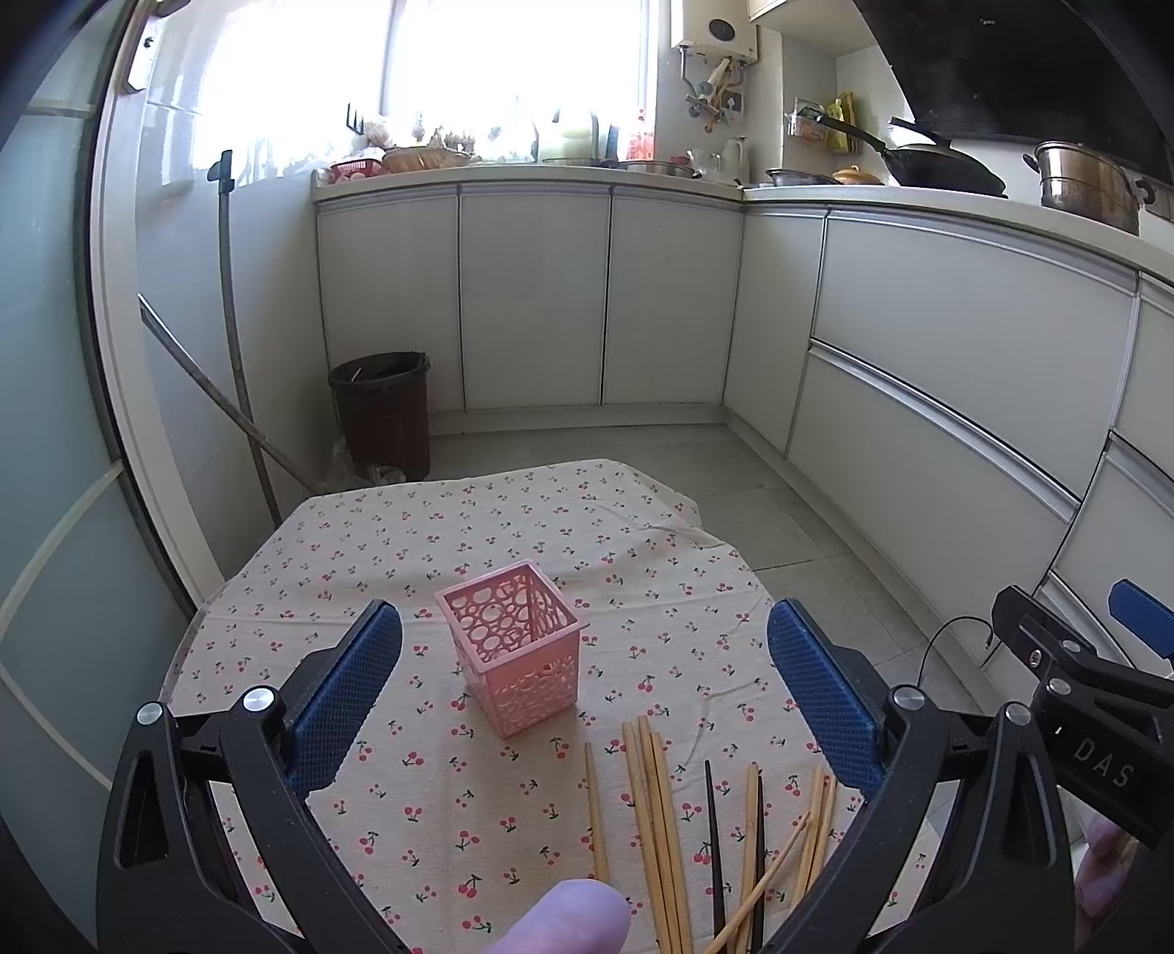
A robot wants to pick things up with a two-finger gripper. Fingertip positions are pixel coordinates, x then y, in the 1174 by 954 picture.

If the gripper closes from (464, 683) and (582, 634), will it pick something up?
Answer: Yes

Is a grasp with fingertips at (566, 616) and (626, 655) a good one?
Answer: No

